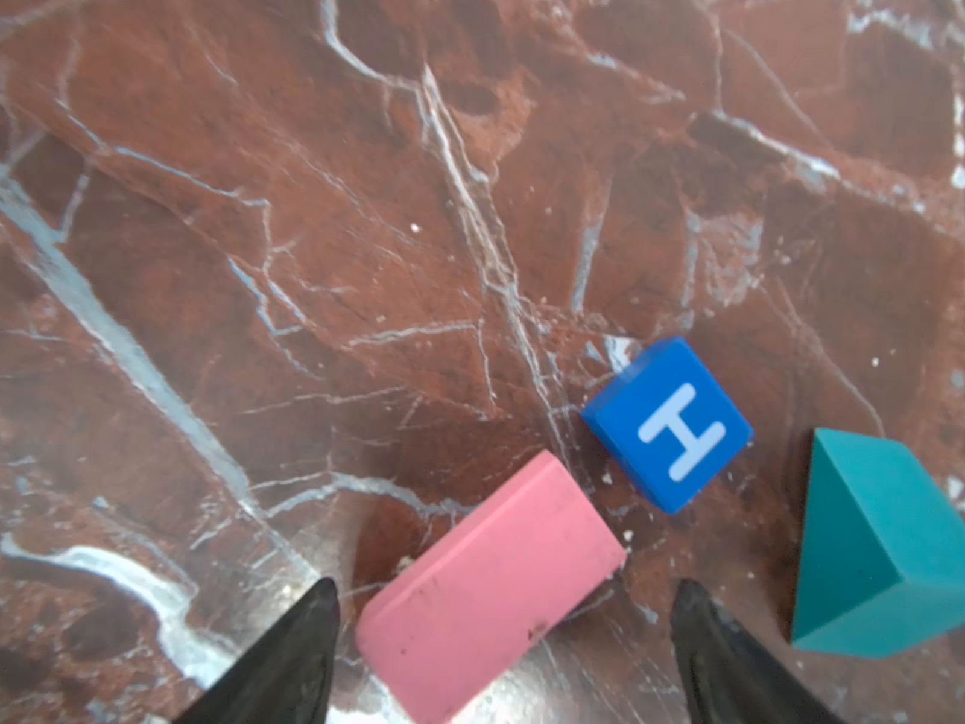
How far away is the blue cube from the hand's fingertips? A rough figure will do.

0.06 m

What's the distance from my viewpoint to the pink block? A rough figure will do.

0.10 m

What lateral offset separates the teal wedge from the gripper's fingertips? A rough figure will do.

0.09 m right

